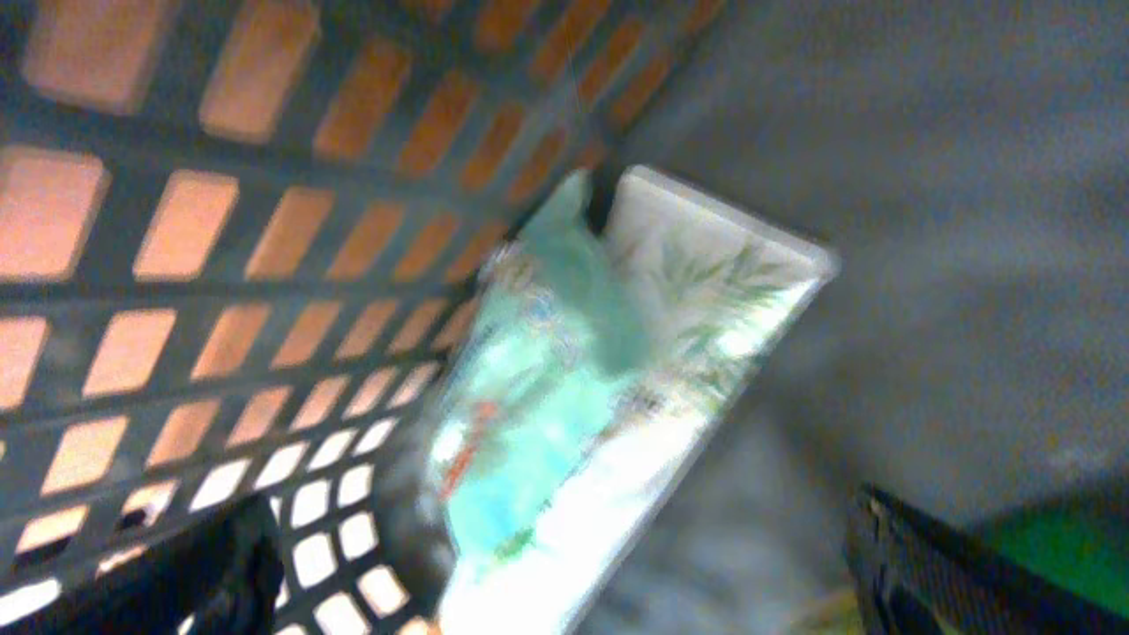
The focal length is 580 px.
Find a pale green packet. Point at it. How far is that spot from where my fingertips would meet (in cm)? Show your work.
Where the fingertips would meet: pixel (559, 521), depth ≈ 9.5 cm
Pale green packet: pixel (551, 362), depth ≈ 17.3 cm
Ahead = object depth - fingertip depth = 17.3 - 9.5 = 7.8 cm
Right of the fingertips ≈ -0.3 cm
Down from the fingertips ≈ -2.0 cm
Total distance = sqrt(ahead^2 + right^2 + down^2) = sqrt(7.8^2 + (-0.3)^2 + (-2.0)^2) = 8.1 cm
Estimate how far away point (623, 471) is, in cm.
19.3
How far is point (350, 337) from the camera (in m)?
0.18
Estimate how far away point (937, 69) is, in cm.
16.6
